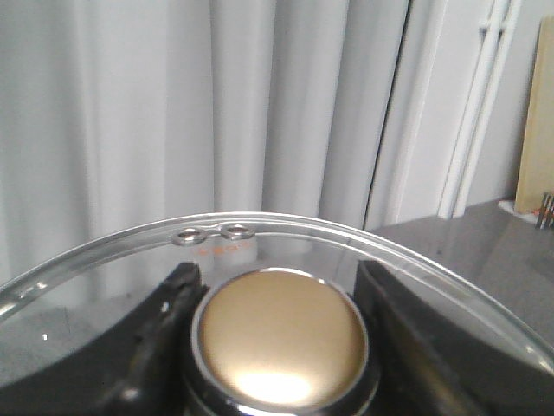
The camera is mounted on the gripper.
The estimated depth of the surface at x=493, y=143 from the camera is 85.9 cm.
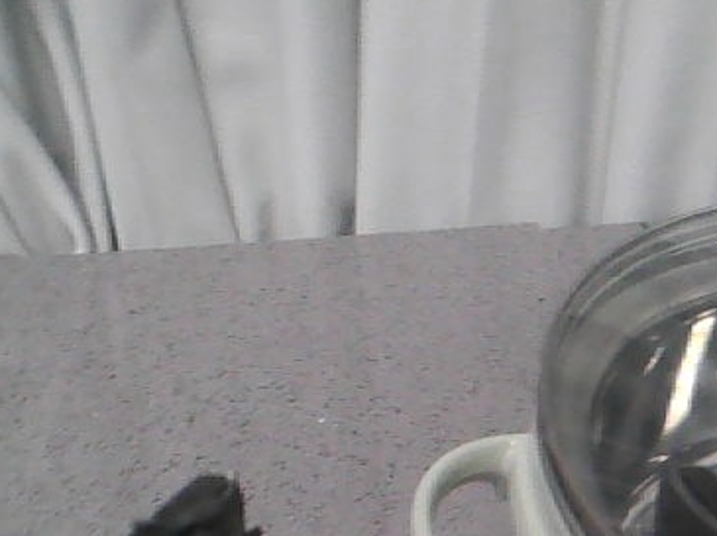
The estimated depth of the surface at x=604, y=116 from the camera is 65.2 cm.
